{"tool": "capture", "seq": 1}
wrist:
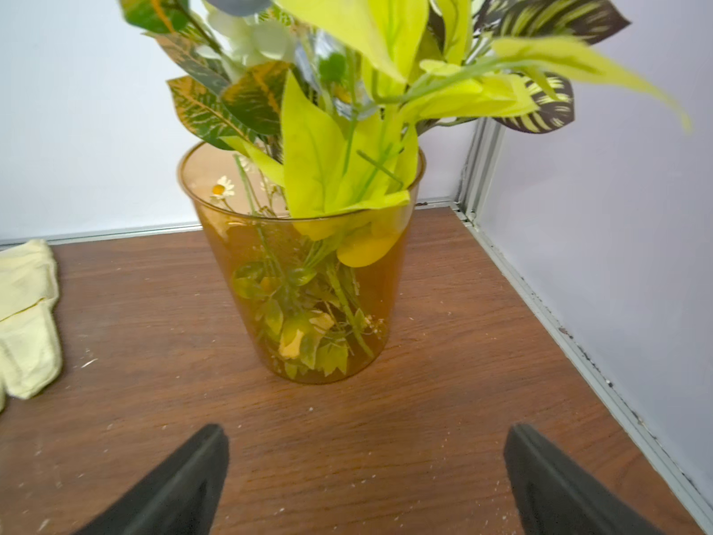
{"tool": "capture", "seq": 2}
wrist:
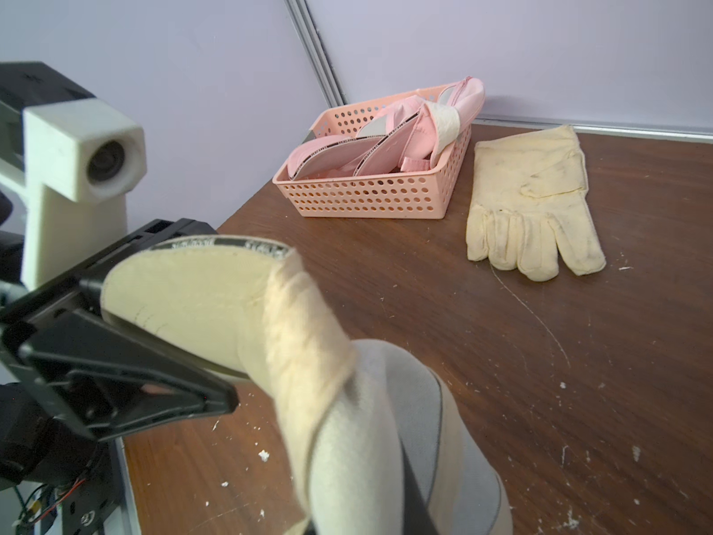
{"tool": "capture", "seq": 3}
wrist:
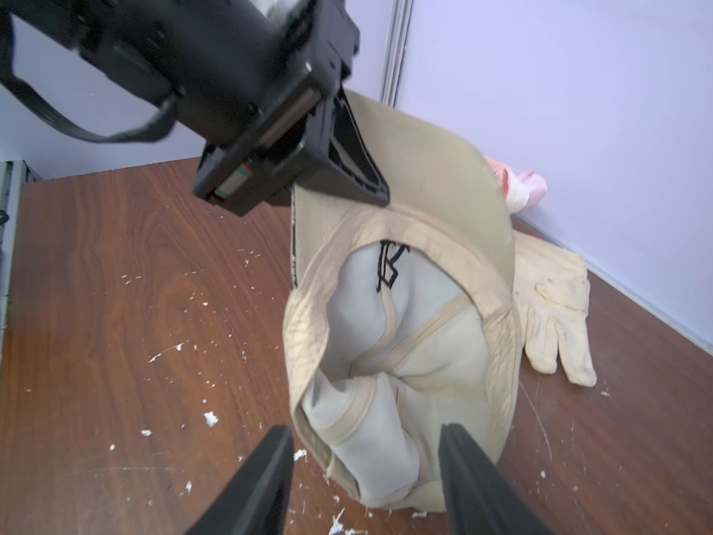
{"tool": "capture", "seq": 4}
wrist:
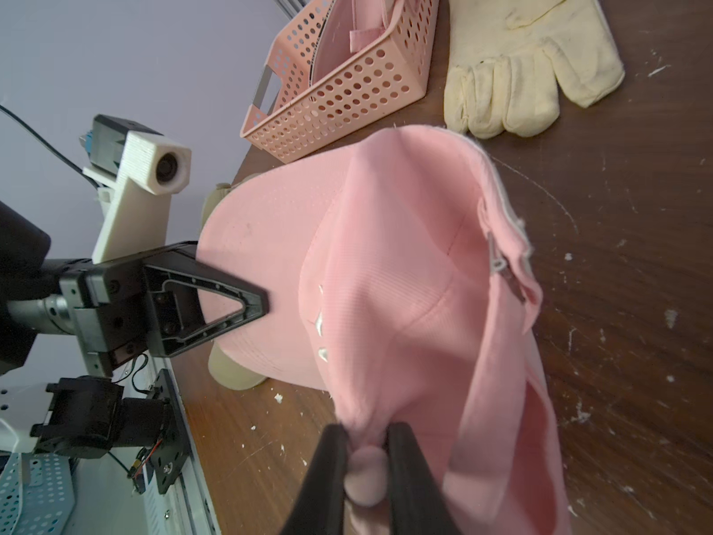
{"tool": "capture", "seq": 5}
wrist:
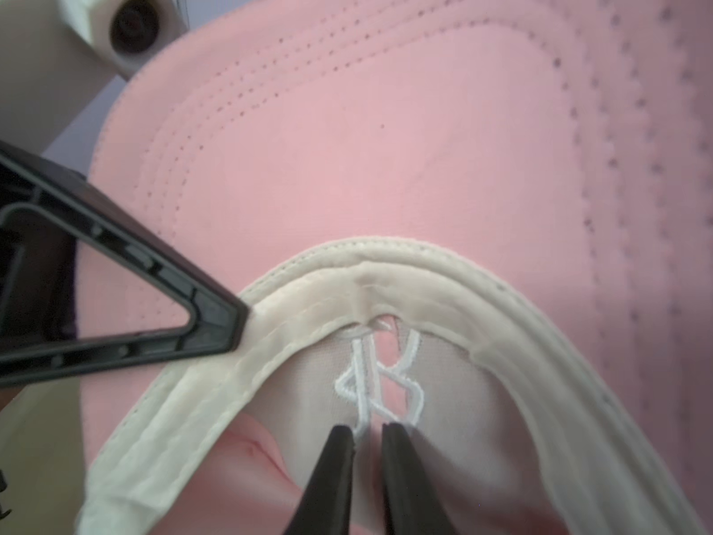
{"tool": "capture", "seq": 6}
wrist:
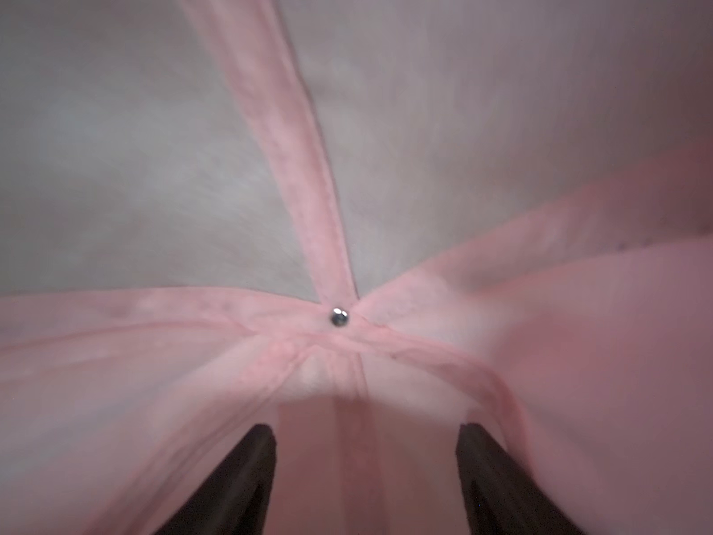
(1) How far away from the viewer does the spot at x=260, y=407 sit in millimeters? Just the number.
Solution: 131
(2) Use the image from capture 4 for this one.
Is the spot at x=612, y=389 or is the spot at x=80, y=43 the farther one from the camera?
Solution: spot at x=80, y=43
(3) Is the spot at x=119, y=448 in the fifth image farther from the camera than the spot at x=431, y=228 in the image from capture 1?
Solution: No
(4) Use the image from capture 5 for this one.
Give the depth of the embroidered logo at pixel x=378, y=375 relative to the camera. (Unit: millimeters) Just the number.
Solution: 91
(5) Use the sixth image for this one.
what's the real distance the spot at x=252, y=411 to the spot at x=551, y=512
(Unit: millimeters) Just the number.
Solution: 110
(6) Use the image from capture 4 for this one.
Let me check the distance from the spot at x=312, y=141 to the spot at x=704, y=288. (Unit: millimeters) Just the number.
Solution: 422
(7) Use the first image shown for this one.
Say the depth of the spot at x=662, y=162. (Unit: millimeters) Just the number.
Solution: 248
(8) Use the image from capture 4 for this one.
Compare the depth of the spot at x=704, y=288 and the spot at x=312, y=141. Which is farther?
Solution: spot at x=312, y=141
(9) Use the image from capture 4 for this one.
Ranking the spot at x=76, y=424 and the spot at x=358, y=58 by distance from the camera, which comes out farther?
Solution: spot at x=76, y=424
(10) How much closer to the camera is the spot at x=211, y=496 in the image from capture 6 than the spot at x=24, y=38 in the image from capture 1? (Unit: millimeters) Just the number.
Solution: 234
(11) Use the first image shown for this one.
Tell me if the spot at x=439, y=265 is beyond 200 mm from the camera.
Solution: Yes
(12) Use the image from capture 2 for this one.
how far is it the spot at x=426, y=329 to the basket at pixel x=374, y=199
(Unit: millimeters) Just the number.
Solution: 194
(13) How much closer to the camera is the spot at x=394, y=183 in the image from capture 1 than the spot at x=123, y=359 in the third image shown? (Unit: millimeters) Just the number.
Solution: 127
